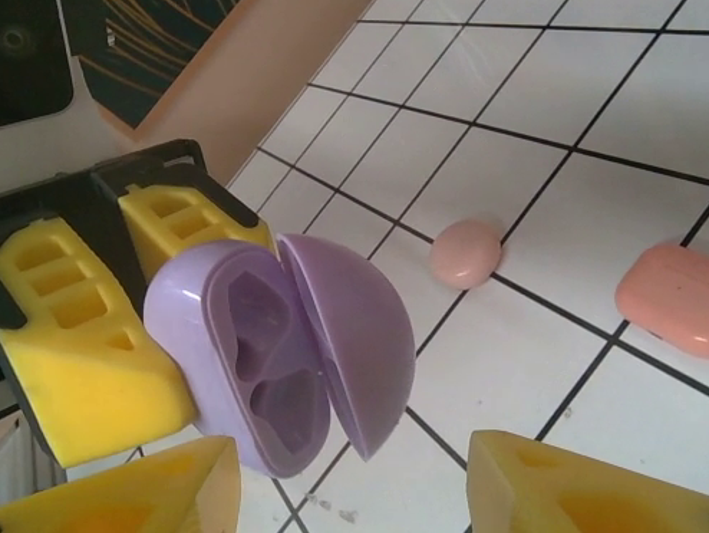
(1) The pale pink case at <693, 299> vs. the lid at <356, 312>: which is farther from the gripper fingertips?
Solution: The pale pink case.
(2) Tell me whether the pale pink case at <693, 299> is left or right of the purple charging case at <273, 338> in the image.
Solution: Right.
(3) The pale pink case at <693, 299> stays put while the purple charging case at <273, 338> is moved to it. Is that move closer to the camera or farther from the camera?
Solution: Farther.
